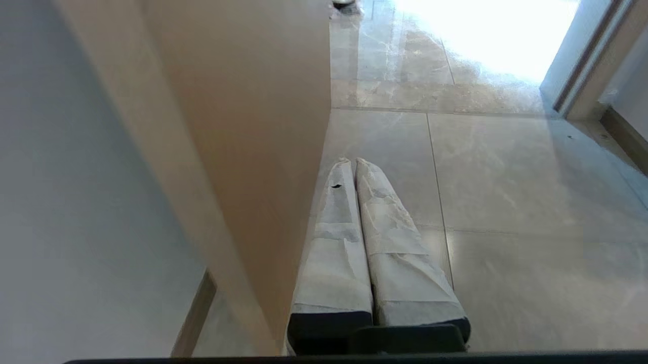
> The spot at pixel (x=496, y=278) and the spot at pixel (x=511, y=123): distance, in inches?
29 in
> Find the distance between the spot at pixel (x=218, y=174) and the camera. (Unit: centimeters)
35 cm
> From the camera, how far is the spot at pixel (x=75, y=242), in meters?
0.43 m
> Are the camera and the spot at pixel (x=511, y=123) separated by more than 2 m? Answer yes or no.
No
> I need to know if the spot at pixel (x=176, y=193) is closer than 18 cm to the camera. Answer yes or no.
No
